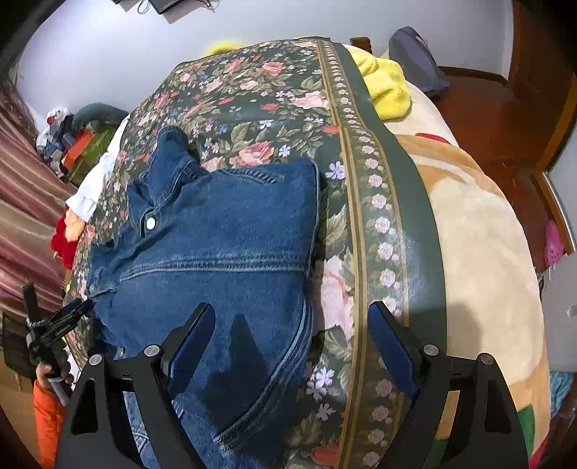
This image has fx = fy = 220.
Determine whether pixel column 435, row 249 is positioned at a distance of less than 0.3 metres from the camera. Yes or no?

Yes

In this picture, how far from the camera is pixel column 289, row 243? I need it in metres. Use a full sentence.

The distance from the camera to pixel column 289, row 243 comes out to 0.148 metres.

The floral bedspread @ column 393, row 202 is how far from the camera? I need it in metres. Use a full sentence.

From the viewpoint of this photo, the floral bedspread @ column 393, row 202 is 0.150 metres away.

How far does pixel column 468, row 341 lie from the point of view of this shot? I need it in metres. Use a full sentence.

The distance between the lens and pixel column 468, row 341 is 0.101 metres.

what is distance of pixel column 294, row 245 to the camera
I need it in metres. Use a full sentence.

The camera is separated from pixel column 294, row 245 by 0.148 metres.

